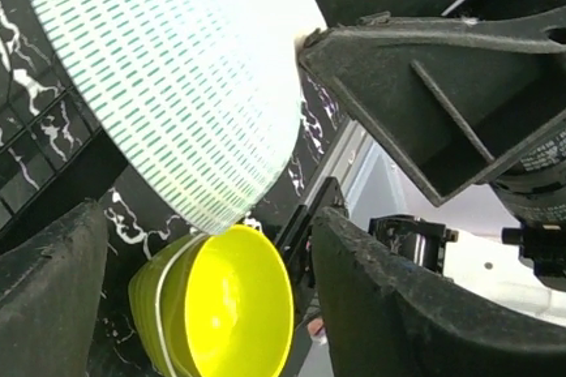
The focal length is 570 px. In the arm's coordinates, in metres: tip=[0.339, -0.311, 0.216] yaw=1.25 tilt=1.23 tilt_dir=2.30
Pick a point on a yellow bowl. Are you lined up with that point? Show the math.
Yellow bowl: pixel (221, 309)
Spot straight below the gripper: (206, 210)
Offset right in the picture ≈ 0.237 m
Offset up in the picture ≈ -0.083 m
Picture right, in the arm's axes = (cos(yaw), sin(yaw)) = (cos(1.25), sin(1.25)) = (0.315, 0.949)
Picture up, in the arm's axes = (-sin(yaw), cos(yaw)) = (-0.949, 0.315)
Move = offset right × picture right + offset up × picture up = 0.237 × (0.315, 0.949) + (-0.083) × (-0.949, 0.315) = (0.153, 0.199) m
Target = tip + move = (0.339, -0.311) + (0.153, 0.199) = (0.492, -0.112) m
Distance to move = √(0.153² + 0.199²) = 0.251 m
Lined up (within 0.02 m)? 0.251 ≥ 0.02, so no
